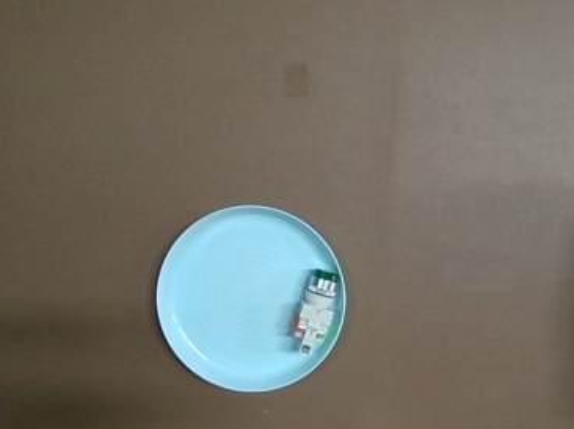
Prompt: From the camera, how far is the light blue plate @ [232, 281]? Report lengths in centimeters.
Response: Around 59.9cm.

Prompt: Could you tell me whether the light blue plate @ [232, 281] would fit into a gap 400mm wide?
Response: Yes.

